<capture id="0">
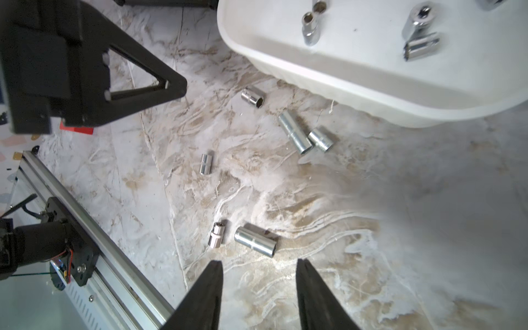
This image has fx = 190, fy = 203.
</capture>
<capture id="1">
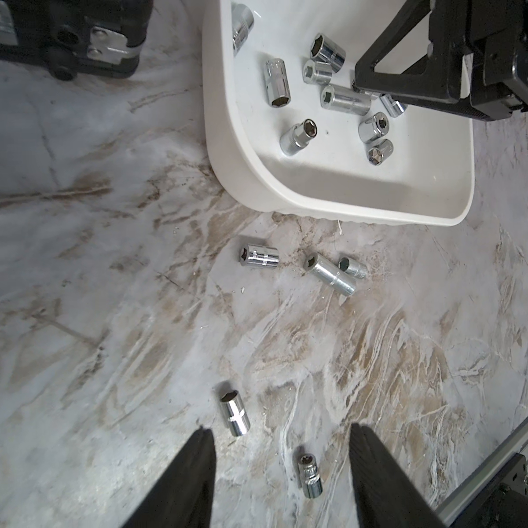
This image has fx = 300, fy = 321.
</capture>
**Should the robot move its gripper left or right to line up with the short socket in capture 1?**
Right

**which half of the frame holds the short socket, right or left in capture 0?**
Right

